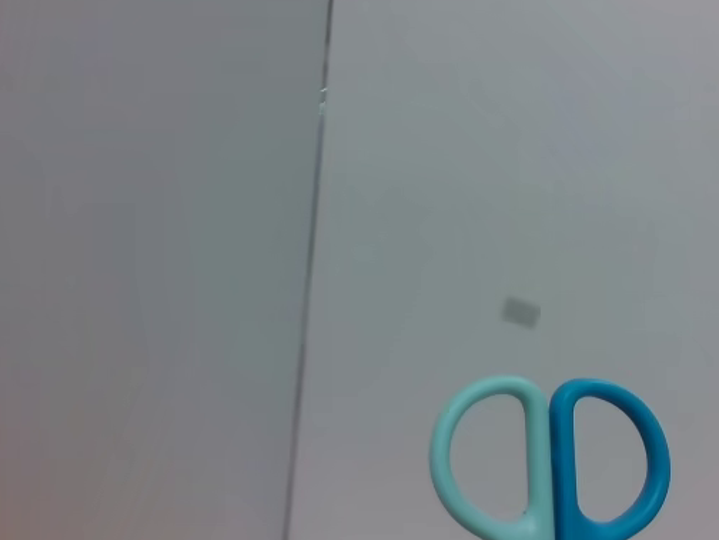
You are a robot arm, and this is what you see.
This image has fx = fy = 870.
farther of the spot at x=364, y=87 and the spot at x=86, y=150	spot at x=364, y=87
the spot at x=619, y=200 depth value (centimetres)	72.7
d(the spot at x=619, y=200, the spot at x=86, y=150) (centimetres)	44.0
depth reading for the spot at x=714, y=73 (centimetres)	69.8
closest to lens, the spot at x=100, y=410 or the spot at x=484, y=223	spot at x=100, y=410
